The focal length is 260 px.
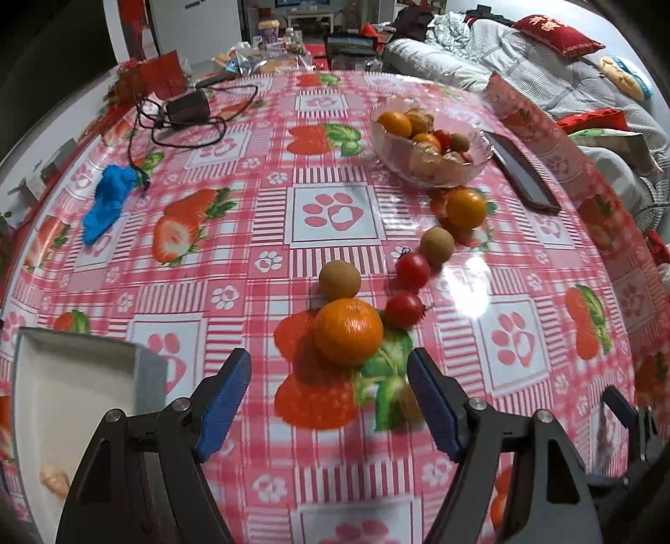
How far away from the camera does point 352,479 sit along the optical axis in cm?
11.4

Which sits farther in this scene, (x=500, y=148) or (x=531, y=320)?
(x=500, y=148)

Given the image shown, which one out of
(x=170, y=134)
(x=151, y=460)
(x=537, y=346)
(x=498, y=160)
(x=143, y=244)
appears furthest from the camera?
(x=170, y=134)

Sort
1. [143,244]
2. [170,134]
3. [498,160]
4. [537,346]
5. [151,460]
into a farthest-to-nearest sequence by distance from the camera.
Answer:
1. [170,134]
2. [498,160]
3. [143,244]
4. [537,346]
5. [151,460]

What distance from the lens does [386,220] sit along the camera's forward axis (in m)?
0.20

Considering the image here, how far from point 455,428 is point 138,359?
0.15 metres

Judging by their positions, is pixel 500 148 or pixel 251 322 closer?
pixel 251 322

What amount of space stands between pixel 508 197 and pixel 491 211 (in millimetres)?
49

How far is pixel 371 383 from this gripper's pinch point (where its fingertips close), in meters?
0.04

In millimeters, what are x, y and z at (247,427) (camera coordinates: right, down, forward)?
(-47, 82, 127)

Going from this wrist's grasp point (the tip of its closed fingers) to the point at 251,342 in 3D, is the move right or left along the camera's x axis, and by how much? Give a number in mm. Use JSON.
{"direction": "left", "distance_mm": 48}

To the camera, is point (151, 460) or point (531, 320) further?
point (531, 320)

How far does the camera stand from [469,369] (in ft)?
0.47

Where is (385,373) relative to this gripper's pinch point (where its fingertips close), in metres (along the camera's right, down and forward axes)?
(0.034, 0.018, 0.013)

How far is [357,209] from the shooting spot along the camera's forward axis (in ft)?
0.67

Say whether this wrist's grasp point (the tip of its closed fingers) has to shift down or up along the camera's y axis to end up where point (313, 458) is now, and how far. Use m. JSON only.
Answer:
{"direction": "down", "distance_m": 0.062}

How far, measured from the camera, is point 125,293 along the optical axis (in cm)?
16.6

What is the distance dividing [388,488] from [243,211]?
22.8 cm

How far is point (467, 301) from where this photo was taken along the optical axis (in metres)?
0.17

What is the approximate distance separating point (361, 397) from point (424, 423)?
0.140ft

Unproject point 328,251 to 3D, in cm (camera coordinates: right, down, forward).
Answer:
(0.0, -2.4, 18.4)

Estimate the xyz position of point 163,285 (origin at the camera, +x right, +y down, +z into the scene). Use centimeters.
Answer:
(-12.8, 0.0, 17.0)

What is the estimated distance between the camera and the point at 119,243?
19.1 centimetres

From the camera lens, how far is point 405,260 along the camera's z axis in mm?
160

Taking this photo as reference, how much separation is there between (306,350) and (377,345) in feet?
0.14

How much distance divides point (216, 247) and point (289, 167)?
0.11 meters

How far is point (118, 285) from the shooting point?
17.0 cm
